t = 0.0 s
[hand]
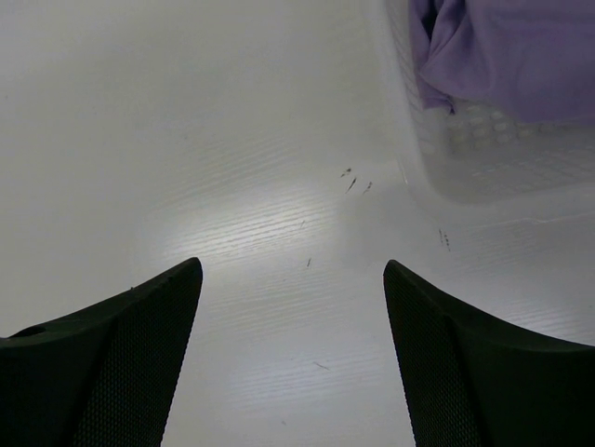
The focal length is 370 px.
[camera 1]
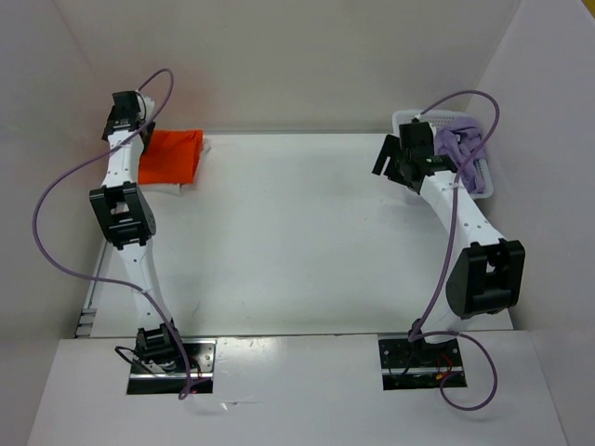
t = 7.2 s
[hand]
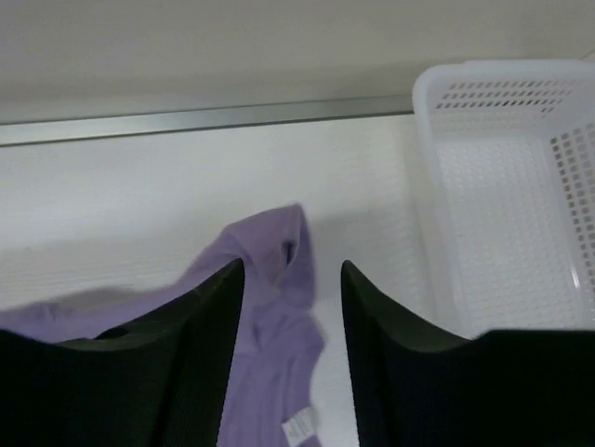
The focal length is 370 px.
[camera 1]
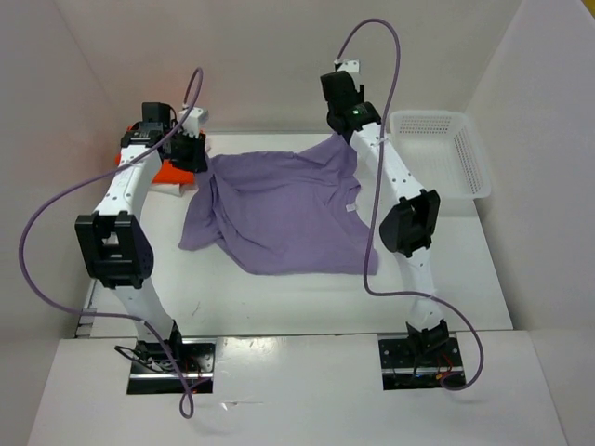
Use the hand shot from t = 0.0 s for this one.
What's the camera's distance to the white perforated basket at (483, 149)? About 28.4 cm
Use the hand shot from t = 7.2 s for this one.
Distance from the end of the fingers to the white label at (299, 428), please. About 27.6 cm
